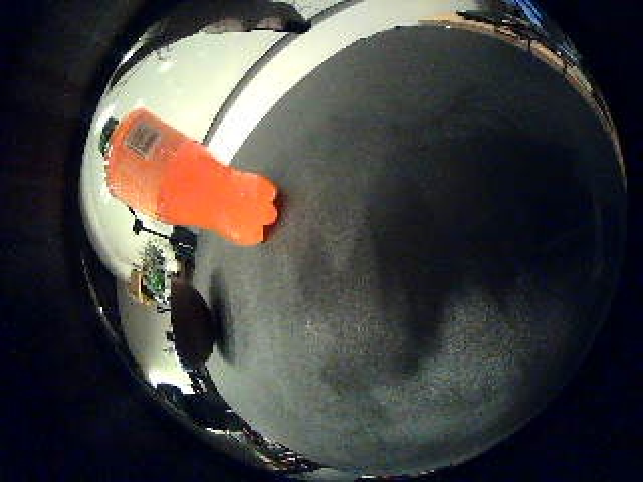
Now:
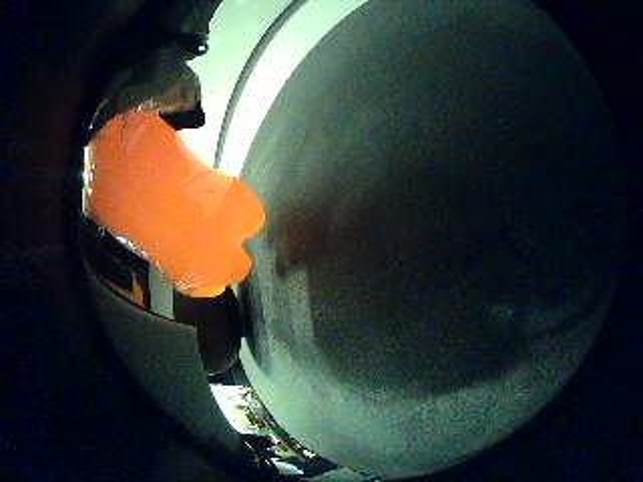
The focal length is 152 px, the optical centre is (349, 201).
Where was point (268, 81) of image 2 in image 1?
[236, 129]
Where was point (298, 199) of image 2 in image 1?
[246, 249]
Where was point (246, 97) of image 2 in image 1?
[216, 140]
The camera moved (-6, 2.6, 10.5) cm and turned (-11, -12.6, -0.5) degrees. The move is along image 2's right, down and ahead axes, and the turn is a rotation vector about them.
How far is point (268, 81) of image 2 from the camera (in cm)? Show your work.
Match in image 1: (236, 129)
Lens distortion: too large to triangulate
Depth by eye ≈ 37.6 cm
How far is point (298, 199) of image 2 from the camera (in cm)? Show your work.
Match in image 1: (246, 249)
Lens distortion: too large to triangulate
Depth by eye ≈ 9.0 cm
